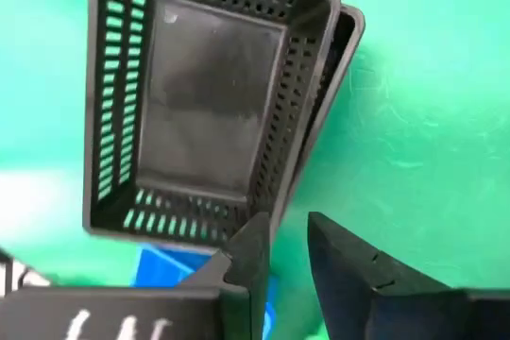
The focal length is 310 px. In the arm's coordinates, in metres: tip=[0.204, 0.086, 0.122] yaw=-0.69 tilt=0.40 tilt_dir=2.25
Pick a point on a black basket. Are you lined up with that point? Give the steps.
Black basket: at (205, 66)
Going straight down, the gripper lands at: (341, 152)
Gap right in the image ≈ -0.095 m
Gap up in the image ≈ 0.060 m
Image right, in the arm's axes = (cos(yaw), sin(yaw)) = (cos(-0.69), sin(-0.69)) = (0.771, -0.637)
Image up, in the arm's axes = (-sin(yaw), cos(yaw)) = (0.637, 0.771)
Move = gap right · image right + gap up · image up = -0.095 · (0.771, -0.637) + 0.060 · (0.637, 0.771) = (-0.035, 0.107) m
New position = tip + move = (0.204, 0.086) + (-0.035, 0.107) = (0.169, 0.193) m
Distance to move = √((-0.035)² + 0.107²) = 0.113 m
Lined up (within 0.02 m)? 0.113 ≥ 0.02, so no
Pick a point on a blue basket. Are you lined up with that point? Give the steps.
Blue basket: at (155, 261)
Going straight down, the gripper lands at: (341, 152)
Gap right in the image ≈ -0.136 m
Gap up in the image ≈ -0.093 m
Image right, in the arm's axes = (cos(yaw), sin(yaw)) = (cos(-0.69), sin(-0.69)) = (0.771, -0.637)
Image up, in the arm's axes = (-sin(yaw), cos(yaw)) = (0.637, 0.771)
Move = gap right · image right + gap up · image up = -0.136 · (0.771, -0.637) + (-0.093) · (0.637, 0.771) = (-0.164, 0.015) m
New position = tip + move = (0.204, 0.086) + (-0.164, 0.015) = (0.040, 0.101) m
Distance to move = √((-0.164)² + 0.015²) = 0.165 m
Lined up (within 0.02 m)? 0.165 ≥ 0.02, so no
